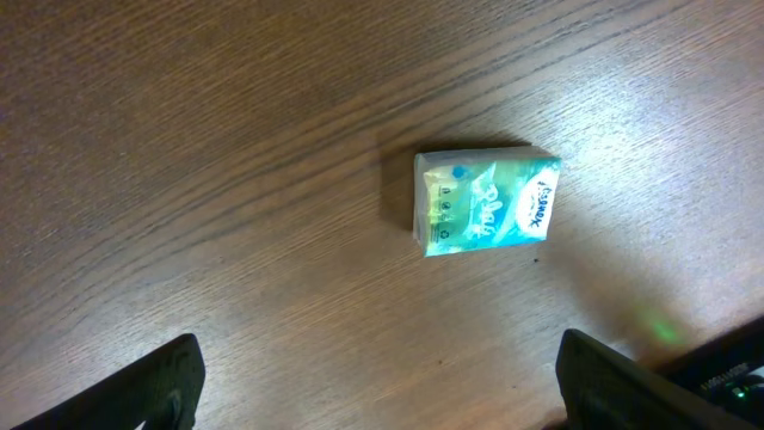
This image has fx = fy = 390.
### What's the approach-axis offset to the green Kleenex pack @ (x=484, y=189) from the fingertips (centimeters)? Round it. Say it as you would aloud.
Eleven centimetres.

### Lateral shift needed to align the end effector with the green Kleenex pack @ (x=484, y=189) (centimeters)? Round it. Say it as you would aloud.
Right: five centimetres.

